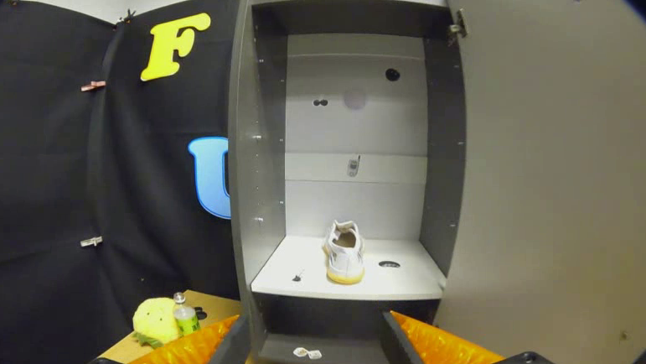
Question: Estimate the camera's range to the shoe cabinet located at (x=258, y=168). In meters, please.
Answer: 0.483

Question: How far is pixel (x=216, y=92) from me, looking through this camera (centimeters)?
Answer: 76.3

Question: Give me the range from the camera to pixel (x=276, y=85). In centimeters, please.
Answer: 58.6

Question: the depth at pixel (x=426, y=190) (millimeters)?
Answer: 627

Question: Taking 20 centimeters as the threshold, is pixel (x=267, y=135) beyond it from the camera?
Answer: Yes

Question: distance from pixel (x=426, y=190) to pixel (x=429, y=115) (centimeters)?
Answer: 20.9

